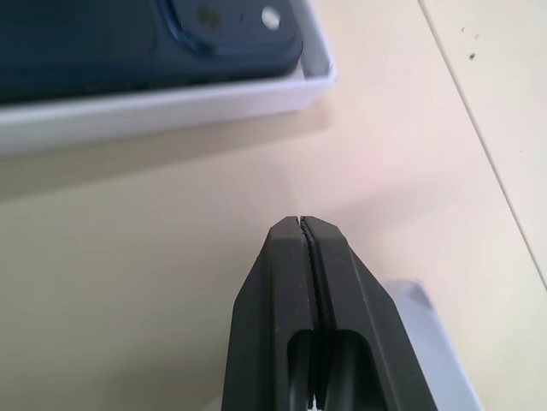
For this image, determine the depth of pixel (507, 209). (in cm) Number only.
19.5

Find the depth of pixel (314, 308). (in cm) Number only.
6.2

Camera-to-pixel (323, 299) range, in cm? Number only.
6.2

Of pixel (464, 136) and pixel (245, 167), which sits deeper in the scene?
pixel (464, 136)

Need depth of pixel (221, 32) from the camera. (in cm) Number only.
10.2

